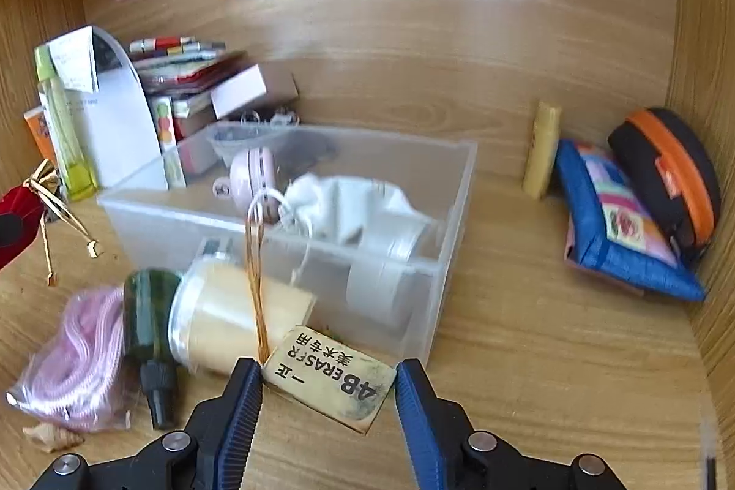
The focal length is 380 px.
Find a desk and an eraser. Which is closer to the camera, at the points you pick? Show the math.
Desk: pixel (546, 360), depth ~ 20.5 cm
Eraser: pixel (332, 384), depth ~ 11.5 cm
Compare the depths: 11.5 < 20.5
Closer: eraser
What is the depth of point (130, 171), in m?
0.415
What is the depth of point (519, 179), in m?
0.384
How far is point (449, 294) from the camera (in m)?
0.257
